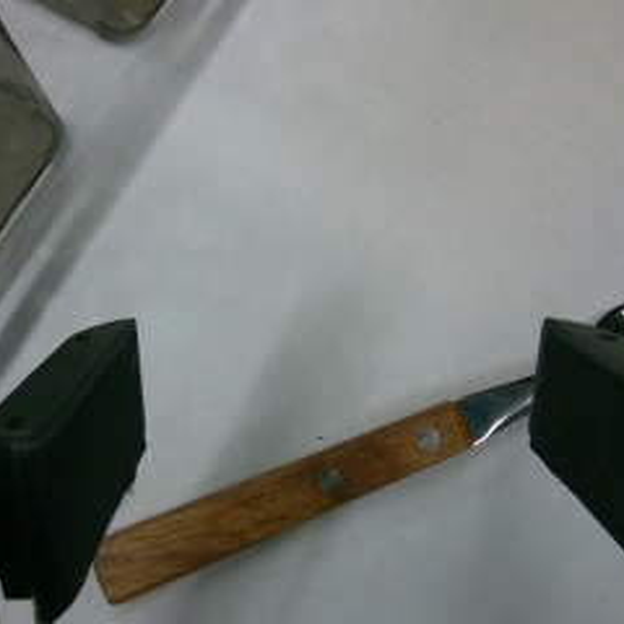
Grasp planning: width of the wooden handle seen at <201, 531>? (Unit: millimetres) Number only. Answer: 14
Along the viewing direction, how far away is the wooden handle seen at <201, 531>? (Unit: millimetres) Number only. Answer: 137
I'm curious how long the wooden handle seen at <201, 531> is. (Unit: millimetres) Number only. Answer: 97
